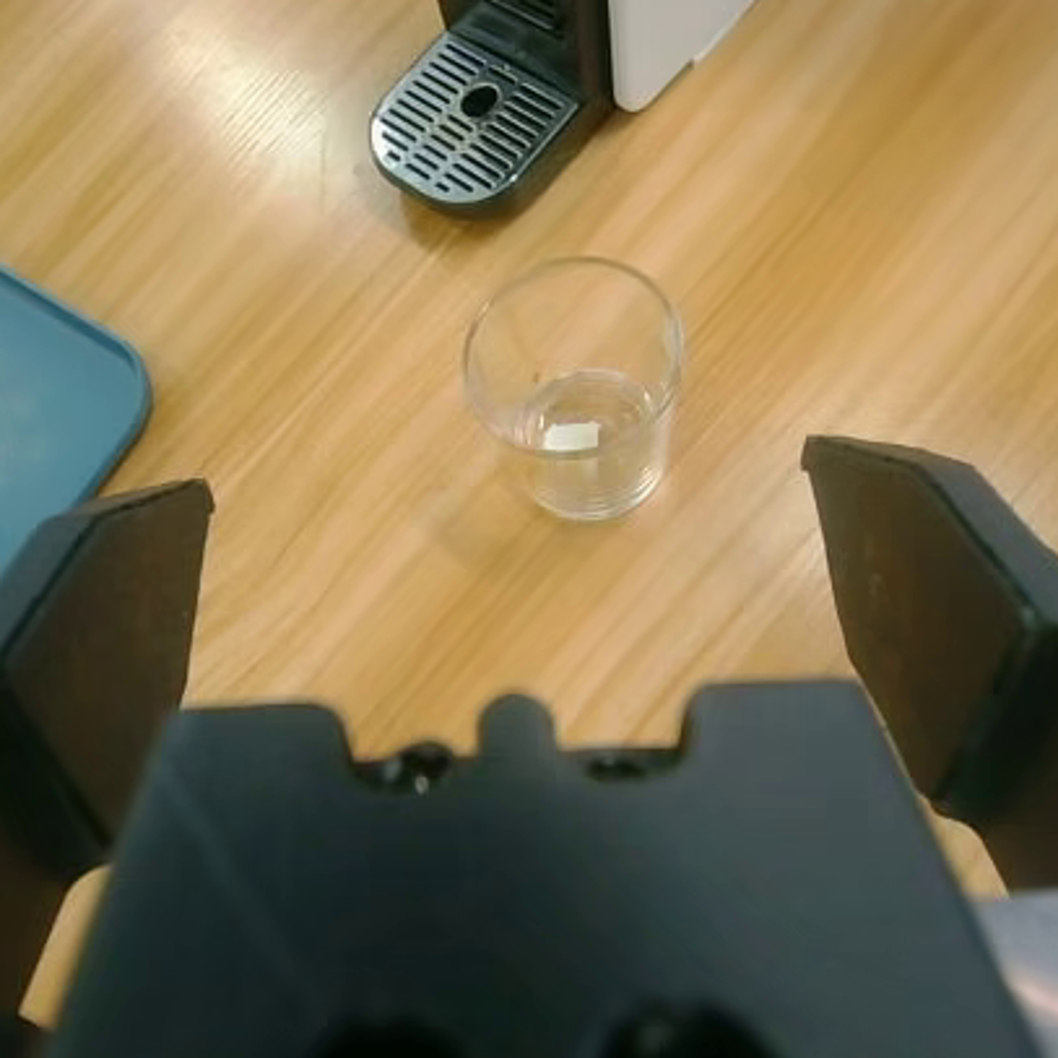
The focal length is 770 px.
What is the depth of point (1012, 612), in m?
0.075
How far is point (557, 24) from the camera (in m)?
0.314
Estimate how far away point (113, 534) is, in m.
0.093
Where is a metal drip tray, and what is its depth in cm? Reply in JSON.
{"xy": [469, 120], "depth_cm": 35.0}
